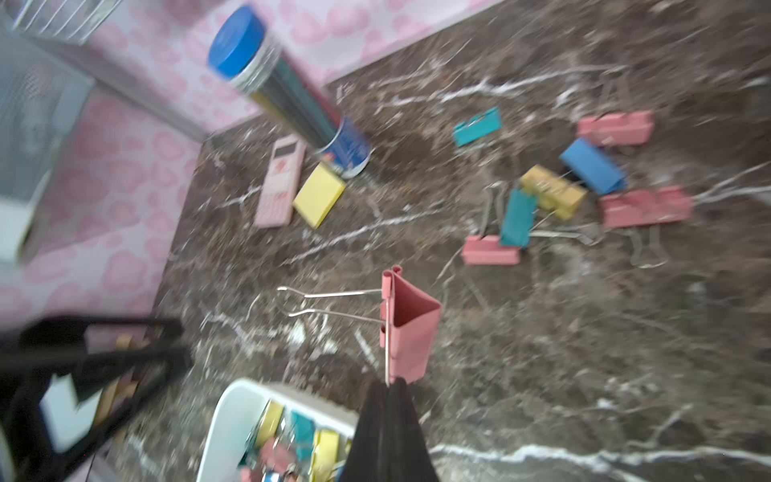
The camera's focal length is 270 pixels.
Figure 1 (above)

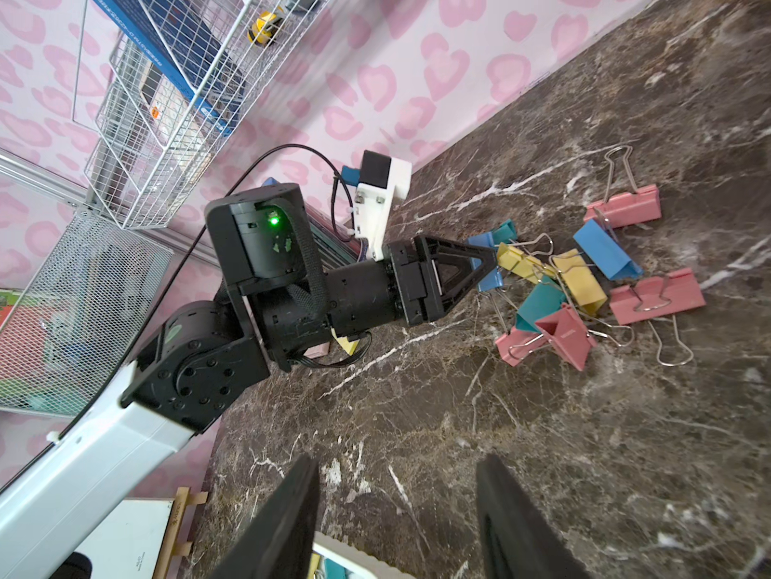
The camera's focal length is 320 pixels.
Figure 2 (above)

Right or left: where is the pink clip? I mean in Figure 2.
right
